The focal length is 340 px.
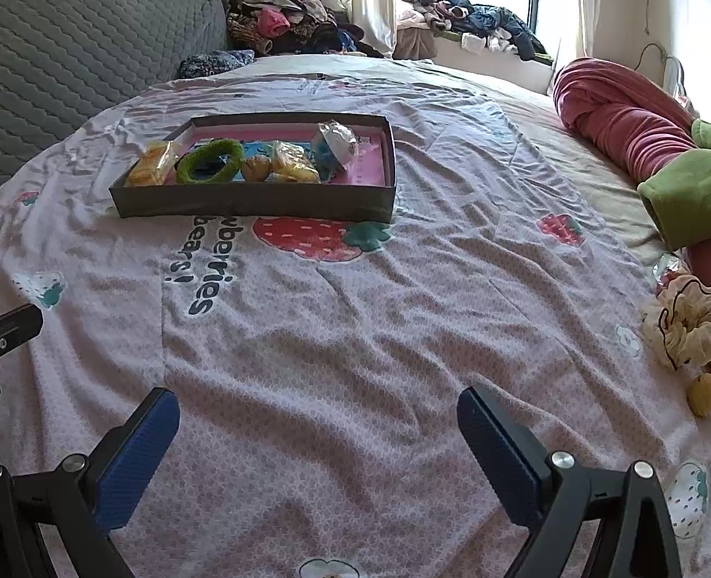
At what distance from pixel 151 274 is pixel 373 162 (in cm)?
27.8

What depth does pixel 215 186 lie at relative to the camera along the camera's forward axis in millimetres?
283

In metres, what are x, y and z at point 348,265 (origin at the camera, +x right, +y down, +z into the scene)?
(-0.005, -0.018, 0.253)

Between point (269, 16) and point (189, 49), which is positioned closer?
point (189, 49)

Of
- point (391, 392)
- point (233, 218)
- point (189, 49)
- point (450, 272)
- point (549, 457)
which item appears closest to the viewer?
point (549, 457)

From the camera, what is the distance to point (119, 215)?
0.296m

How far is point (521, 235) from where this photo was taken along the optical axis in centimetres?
29.7

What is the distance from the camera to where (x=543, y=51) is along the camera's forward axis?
6.689 ft

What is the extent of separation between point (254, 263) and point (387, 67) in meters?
1.210

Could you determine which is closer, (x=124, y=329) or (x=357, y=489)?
(x=357, y=489)

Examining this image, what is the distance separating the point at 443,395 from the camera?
168mm

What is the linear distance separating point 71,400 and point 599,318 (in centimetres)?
37.4

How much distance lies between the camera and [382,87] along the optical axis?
714 millimetres

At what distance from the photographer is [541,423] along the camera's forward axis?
15.2 centimetres

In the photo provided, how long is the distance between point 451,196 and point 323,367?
252 mm

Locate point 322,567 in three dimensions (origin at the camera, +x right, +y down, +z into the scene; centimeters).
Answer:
(-1.0, 11.6, 10.4)

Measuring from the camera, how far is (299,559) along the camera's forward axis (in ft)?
0.346

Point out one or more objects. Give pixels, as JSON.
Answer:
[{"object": "rolled red blanket", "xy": [625, 122]}]
